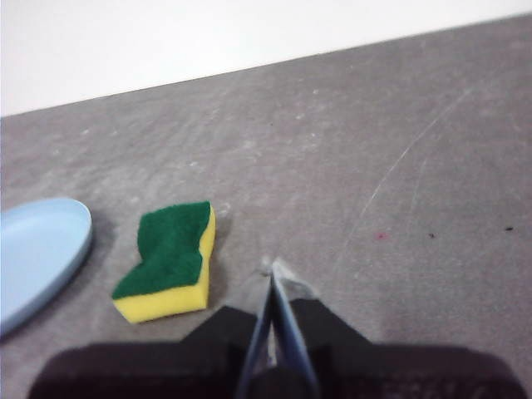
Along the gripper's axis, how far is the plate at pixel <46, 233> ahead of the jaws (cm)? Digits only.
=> 26.3
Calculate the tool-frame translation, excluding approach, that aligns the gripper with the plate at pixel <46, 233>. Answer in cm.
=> left by 25.1, down by 11.6
